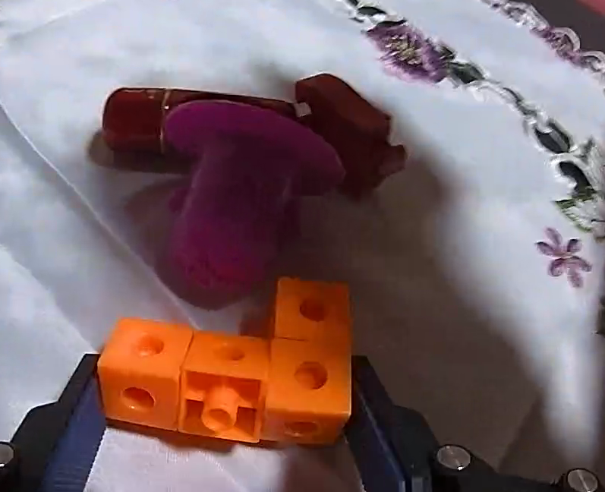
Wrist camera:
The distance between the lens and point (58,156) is 15.5 cm.
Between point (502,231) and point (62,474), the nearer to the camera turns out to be point (62,474).
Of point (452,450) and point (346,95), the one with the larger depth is point (346,95).
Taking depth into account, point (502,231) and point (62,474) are 17.2 cm apart.
